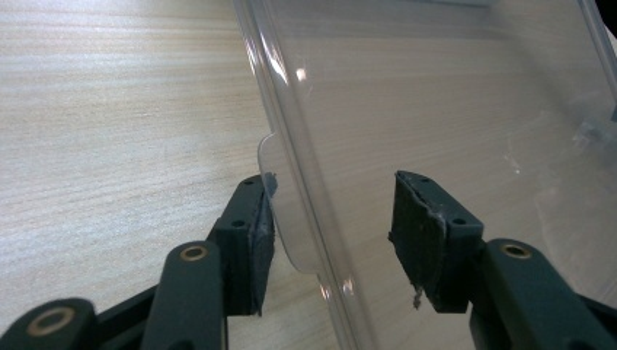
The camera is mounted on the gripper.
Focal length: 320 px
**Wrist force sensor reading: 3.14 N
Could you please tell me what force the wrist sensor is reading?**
The wrist force sensor is reading 3.14 N.

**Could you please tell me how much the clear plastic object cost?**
I can't tell from the photo how much the clear plastic object cost.

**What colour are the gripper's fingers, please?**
The gripper's fingers are black.

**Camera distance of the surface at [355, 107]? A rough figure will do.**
17 centimetres.

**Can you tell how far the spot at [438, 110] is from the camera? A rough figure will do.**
20 centimetres.

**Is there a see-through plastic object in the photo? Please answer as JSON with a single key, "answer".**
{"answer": "yes"}

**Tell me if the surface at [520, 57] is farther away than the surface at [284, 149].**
Yes.

